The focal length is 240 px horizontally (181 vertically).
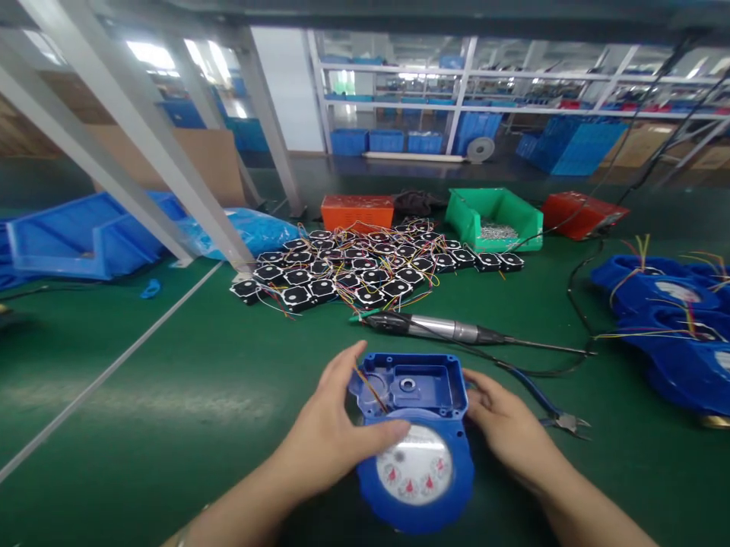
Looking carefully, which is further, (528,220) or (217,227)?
(528,220)

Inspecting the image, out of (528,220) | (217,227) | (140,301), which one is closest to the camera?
(217,227)

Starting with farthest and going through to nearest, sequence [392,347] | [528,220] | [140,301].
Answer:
[528,220] > [140,301] > [392,347]

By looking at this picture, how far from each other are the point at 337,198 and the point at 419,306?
0.393 m

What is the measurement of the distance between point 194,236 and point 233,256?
11.2 centimetres

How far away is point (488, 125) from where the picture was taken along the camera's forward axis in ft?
11.252

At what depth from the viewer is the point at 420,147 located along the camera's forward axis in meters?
3.934

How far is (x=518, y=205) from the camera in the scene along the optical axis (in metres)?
0.531

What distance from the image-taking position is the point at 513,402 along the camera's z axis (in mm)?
209

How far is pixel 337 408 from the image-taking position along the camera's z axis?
19.2 centimetres

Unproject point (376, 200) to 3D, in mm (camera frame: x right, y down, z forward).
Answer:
(29, -233, 581)

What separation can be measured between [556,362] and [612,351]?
0.325 ft

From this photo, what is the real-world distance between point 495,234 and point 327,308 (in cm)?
43.5

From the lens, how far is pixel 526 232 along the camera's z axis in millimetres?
516

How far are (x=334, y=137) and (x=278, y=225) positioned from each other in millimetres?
4925

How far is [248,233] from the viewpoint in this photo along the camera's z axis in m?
0.507

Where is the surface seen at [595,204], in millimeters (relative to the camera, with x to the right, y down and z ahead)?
(571, -227, 534)

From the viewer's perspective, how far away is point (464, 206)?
0.534 metres

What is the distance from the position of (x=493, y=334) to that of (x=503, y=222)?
445 mm

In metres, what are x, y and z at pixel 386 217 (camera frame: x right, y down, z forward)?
(0.052, -0.175, 0.564)

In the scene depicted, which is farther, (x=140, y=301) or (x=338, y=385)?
(x=140, y=301)

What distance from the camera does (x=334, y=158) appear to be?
4591mm

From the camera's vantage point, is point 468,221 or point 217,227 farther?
point 468,221
